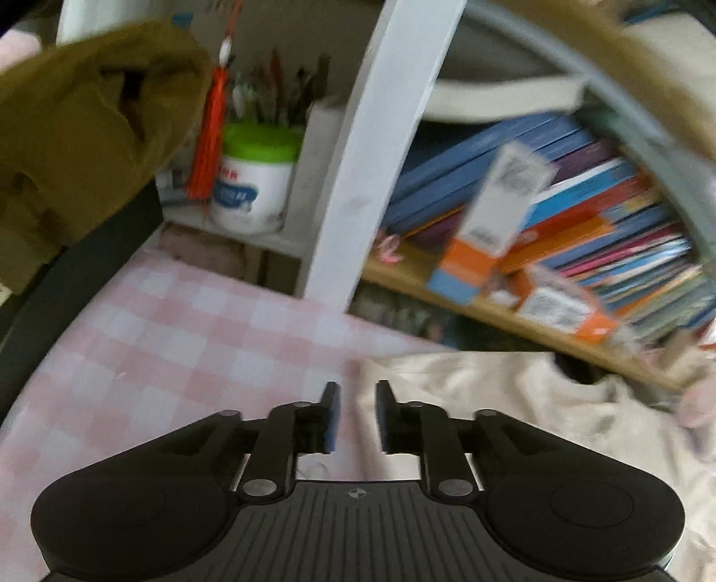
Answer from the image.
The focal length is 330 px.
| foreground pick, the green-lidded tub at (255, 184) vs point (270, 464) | Point (270, 464). |
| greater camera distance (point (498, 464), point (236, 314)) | Point (236, 314). |
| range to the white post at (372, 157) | 202 millimetres. |
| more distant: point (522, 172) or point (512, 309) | Point (512, 309). |
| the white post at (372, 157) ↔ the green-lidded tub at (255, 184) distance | 130 millimetres. |
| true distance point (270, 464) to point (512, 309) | 299 millimetres. |
